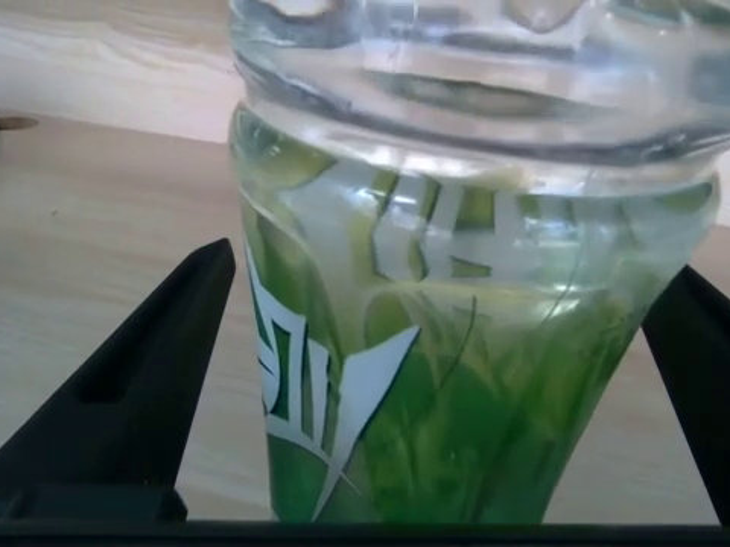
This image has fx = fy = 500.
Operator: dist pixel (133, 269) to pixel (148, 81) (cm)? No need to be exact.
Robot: 30 cm.
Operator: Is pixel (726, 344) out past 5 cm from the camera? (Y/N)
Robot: Y.
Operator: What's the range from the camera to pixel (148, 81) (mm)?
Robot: 529 mm.
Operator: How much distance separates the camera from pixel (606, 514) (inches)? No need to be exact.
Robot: 8 in.
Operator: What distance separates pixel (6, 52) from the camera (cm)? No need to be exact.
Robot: 55 cm.
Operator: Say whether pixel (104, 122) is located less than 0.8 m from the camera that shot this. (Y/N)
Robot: Y.
